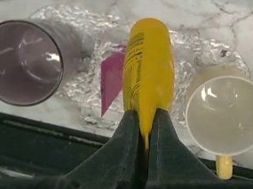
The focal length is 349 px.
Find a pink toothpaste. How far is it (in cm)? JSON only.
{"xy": [112, 79], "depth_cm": 29.2}
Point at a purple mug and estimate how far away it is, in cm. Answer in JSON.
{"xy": [20, 63], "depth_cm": 42.3}
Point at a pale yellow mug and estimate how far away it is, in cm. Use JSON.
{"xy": [226, 114], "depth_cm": 42.4}
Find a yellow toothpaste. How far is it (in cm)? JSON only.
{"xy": [148, 66], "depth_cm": 18.1}
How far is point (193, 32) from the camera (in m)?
0.424
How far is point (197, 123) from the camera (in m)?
0.366
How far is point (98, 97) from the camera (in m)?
0.445
